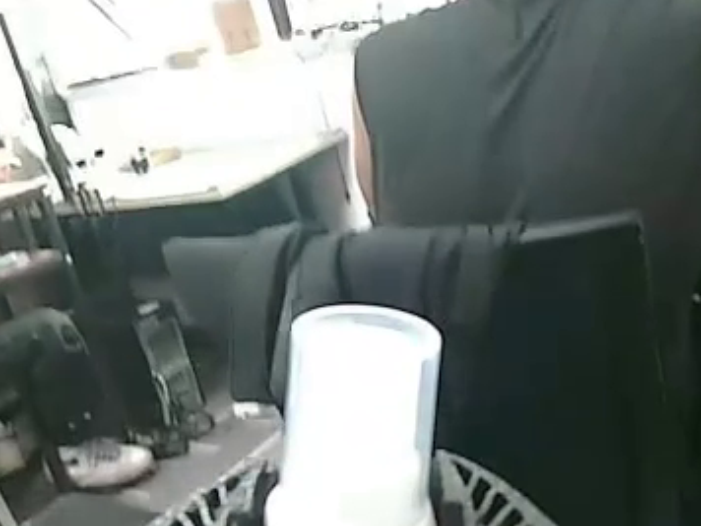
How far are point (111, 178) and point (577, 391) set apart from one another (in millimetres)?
2022

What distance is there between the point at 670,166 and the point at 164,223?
5.656 ft

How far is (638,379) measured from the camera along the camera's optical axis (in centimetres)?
68.8

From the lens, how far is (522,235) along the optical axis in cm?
66.0

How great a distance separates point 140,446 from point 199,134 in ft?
3.118

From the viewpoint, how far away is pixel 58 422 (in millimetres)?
2324

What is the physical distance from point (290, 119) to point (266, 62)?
16.6 cm

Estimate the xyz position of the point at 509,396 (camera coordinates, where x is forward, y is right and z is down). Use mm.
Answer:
(696, 125, 106)

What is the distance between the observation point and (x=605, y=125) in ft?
2.383

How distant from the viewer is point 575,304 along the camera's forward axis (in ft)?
2.185

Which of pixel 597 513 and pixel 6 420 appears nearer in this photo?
pixel 597 513

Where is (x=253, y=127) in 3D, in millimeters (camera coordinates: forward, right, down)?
(2637, -281, -392)

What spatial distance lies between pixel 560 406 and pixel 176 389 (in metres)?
1.873

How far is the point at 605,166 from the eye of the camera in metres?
0.730

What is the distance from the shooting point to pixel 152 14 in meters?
2.721

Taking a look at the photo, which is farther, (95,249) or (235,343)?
(95,249)

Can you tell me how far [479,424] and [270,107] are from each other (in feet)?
6.513

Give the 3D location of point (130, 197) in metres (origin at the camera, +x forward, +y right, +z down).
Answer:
(2.208, -0.530, -0.156)

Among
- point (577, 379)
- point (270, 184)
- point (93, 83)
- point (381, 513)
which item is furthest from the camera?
point (93, 83)

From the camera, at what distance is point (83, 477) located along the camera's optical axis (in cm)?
233.7

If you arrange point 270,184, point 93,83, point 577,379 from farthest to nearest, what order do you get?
1. point 93,83
2. point 270,184
3. point 577,379

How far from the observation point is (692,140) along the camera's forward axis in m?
0.727

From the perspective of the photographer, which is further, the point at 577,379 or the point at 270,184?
the point at 270,184
